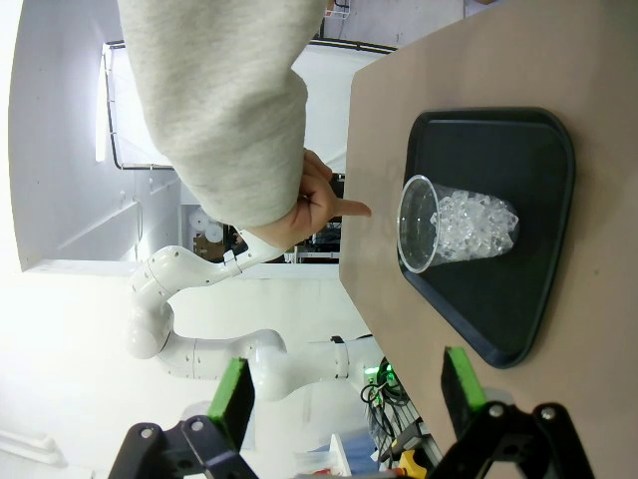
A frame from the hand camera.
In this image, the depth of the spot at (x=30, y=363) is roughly one hundred seventy-one centimetres.
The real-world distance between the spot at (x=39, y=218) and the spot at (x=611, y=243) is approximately two hundred eighty-nine centimetres.
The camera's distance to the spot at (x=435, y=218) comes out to thirty-six centimetres.
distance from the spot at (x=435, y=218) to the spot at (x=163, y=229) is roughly five hundred ten centimetres
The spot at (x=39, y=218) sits two hundred two centimetres from the camera.
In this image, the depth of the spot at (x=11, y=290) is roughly one hundred sixty-one centimetres.
